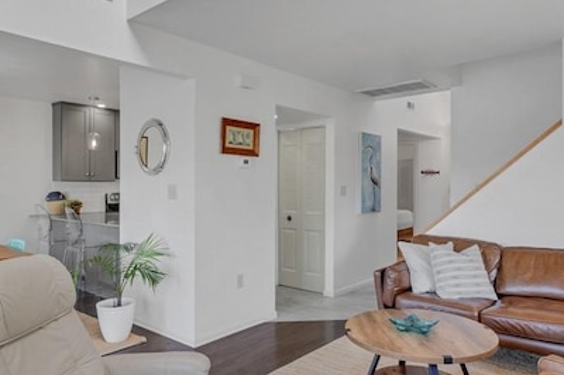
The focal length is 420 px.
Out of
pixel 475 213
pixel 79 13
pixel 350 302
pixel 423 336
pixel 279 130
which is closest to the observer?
pixel 423 336

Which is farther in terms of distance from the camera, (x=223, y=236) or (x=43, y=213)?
(x=43, y=213)

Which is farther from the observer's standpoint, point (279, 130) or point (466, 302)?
point (279, 130)

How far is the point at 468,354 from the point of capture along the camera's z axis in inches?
81.2

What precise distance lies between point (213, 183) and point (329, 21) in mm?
1643

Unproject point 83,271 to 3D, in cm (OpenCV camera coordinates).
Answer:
(-250, 107, 530)

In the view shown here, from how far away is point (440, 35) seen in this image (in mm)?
3465

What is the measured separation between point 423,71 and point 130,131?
306 centimetres

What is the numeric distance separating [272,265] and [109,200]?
346 centimetres

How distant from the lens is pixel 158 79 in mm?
3892

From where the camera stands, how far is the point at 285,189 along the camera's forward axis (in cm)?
586

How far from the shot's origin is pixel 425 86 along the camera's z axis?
5067 mm

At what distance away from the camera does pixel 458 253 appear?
3.70 metres

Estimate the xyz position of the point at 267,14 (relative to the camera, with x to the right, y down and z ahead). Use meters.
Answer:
(-0.10, -1.23, 3.06)

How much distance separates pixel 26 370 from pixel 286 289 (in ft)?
14.1

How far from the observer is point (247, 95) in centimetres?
411

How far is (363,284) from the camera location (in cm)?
573

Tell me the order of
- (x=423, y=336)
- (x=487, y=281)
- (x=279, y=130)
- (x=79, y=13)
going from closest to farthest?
(x=423, y=336)
(x=79, y=13)
(x=487, y=281)
(x=279, y=130)

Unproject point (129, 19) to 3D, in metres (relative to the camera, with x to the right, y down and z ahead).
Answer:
(-1.13, -1.24, 3.14)

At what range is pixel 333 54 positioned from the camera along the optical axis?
3958mm

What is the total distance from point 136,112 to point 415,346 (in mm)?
3252

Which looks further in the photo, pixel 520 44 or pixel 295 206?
pixel 295 206

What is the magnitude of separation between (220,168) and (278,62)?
1.26 metres
